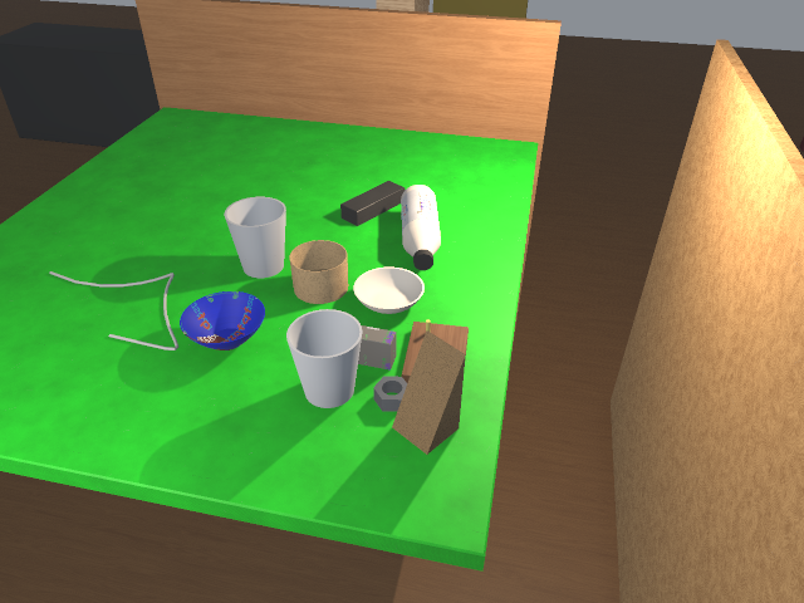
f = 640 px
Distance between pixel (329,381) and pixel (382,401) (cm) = 7
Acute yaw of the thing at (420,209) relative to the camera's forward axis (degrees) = 2
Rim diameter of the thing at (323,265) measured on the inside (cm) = 8
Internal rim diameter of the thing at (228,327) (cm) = 11
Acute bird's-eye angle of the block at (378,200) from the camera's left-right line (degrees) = 48
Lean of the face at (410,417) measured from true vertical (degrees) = 25
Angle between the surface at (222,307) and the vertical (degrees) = 38
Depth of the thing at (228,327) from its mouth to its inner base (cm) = 4
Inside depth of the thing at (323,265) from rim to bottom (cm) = 5
